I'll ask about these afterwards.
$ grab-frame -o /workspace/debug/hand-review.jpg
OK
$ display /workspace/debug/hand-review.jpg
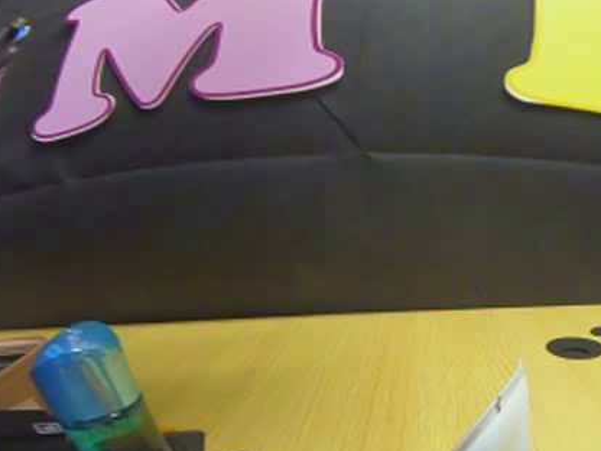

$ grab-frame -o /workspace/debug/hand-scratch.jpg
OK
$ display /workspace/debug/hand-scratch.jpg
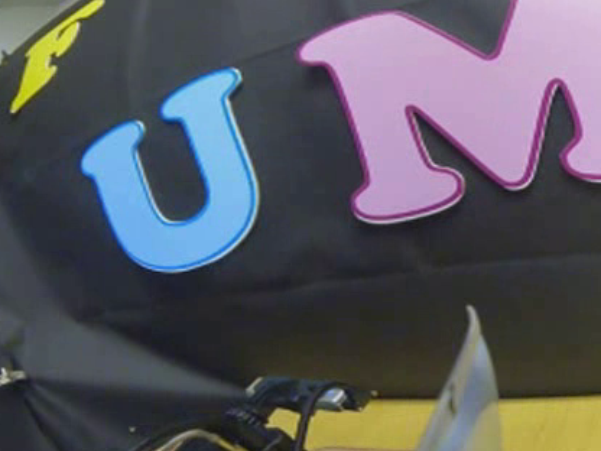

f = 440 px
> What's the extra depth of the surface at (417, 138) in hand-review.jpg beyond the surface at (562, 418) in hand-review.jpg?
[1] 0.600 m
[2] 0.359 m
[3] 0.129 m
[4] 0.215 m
[4] 0.215 m
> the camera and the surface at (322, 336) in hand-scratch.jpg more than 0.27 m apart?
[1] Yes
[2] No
[1] Yes
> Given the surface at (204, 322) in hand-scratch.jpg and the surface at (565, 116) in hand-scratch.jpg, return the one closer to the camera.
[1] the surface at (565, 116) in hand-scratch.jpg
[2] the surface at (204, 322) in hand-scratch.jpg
[1] the surface at (565, 116) in hand-scratch.jpg
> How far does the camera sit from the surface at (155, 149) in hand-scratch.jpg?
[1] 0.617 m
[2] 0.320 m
[1] 0.617 m
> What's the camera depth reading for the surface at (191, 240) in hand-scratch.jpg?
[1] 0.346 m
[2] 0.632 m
[2] 0.632 m
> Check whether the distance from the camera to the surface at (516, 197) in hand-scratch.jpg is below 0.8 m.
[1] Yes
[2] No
[1] Yes
